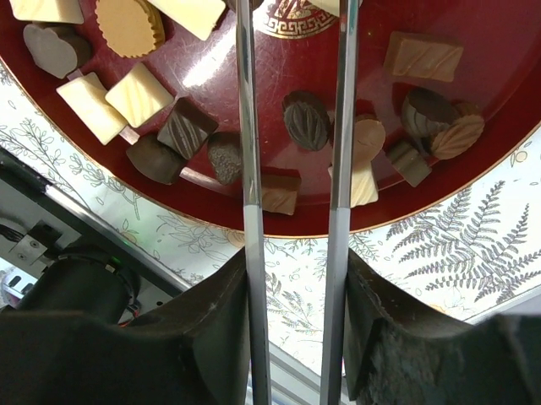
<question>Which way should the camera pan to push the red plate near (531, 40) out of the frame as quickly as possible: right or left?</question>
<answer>left</answer>
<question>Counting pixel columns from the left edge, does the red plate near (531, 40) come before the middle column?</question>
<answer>no</answer>
